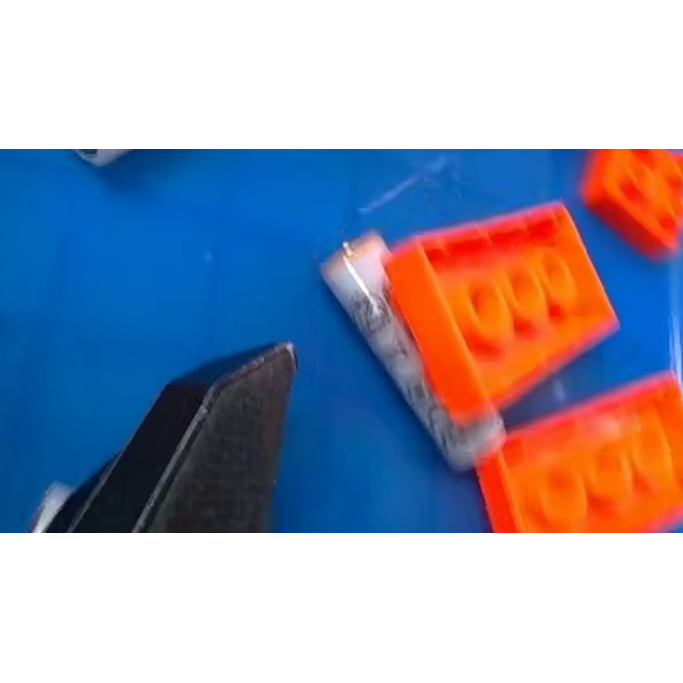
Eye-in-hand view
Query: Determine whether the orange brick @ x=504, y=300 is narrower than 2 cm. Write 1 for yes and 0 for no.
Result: 0
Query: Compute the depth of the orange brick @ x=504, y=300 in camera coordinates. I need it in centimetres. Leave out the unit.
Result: 13.1
